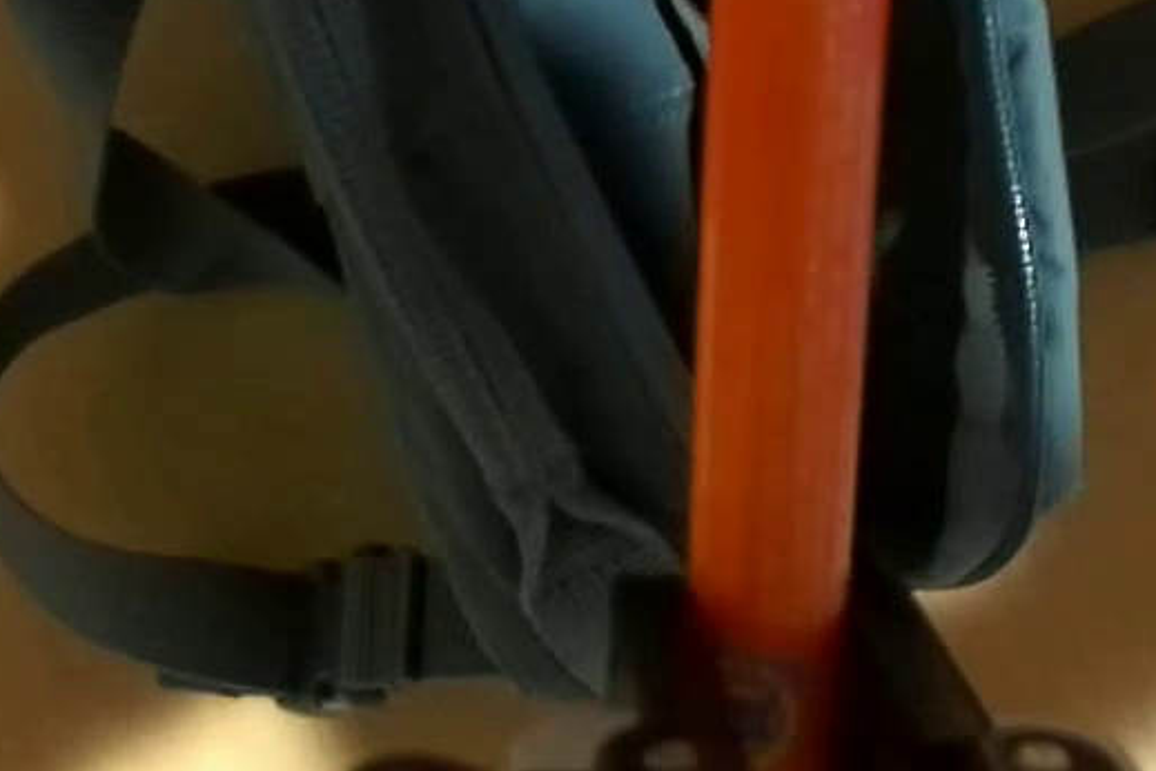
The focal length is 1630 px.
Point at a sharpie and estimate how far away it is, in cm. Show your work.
Position in the image: (794, 150)
Edge pixels: (699, 293), (870, 304)
Apparent size = sqrt((870 - 699)**2 + (304 - 293)**2) = 171 px
True size ~ 1.6 cm
Depth = focal length * true size / apparent size = 1630 * 1.6 / 171 = 15.3 cm
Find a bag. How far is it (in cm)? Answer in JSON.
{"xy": [451, 215], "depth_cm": 22.4}
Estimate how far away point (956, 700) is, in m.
0.140
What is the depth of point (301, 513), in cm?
37.6
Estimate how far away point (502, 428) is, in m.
0.228
